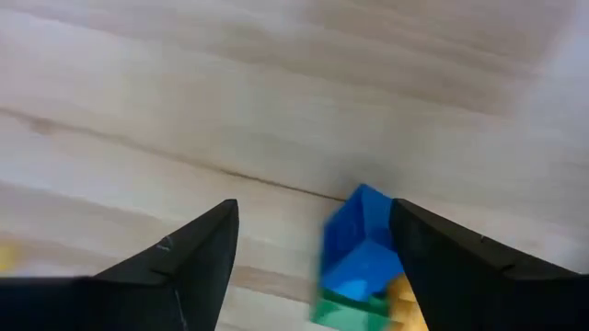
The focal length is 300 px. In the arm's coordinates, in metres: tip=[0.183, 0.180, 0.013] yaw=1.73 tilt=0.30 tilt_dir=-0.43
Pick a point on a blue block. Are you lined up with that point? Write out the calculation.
Blue block: pixel (362, 244)
Where the gripper would land: (327, 177)
Gap right in the picture: about 0.015 m
Gap up in the picture: about -0.003 m
Picture right, in the arm's axes = (cos(yaw), sin(yaw)) = (cos(1.73), sin(1.73)) = (-0.159, 0.987)
Picture up, in the arm's axes = (-sin(yaw), cos(yaw)) = (-0.987, -0.159)
Move = gap right * picture right + gap up * picture up = 0.015 * (-0.159, 0.987) + (-0.003) * (-0.987, -0.159) = (0.001, 0.015) m
Target = tip + move = (0.183, 0.180) + (0.001, 0.015) = (0.184, 0.195) m
Distance to move = sqrt(0.001^2 + 0.015^2) = 0.015 m
Lined up (within 0.02 m)? 0.015 < 0.02, so yes
